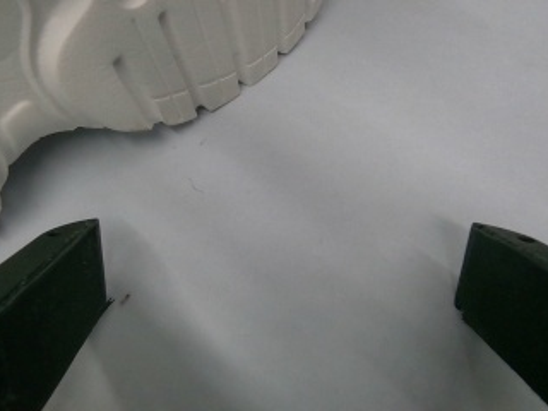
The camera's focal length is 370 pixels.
In this image, the depth of the point at (475, 74) is roughly one hundred thirty-eight millimetres.
Looking through the camera, the point at (502, 348) is about seventy-seven millimetres away.
Checking the point at (278, 93) against the point at (113, 24), the one with less depth is the point at (113, 24).
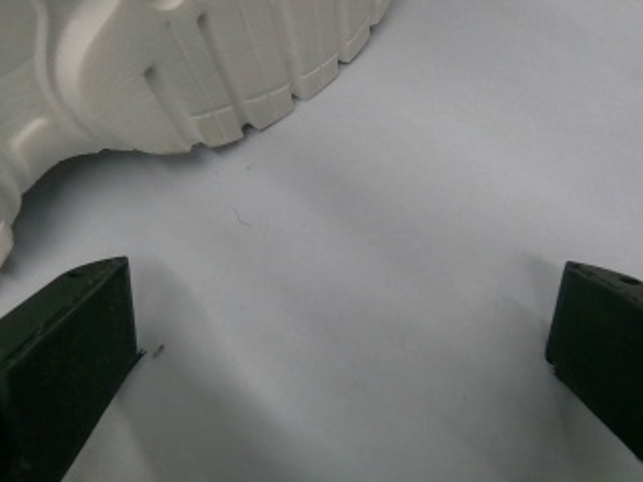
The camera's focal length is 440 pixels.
In this image, the depth of the point at (641, 51) is roughly one hundred forty-two millimetres.
Looking through the camera, the point at (302, 306) is about one hundred six millimetres away.
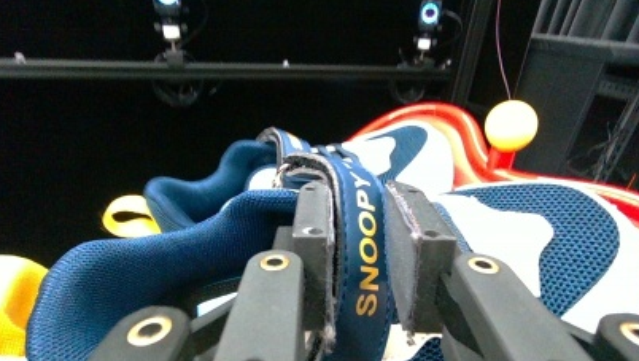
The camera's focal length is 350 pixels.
In this image, the depth of the point at (99, 131) is roughly one thousand sixty-two millimetres.
Looking through the camera, the point at (88, 124) is about one thousand forty-two millimetres away.
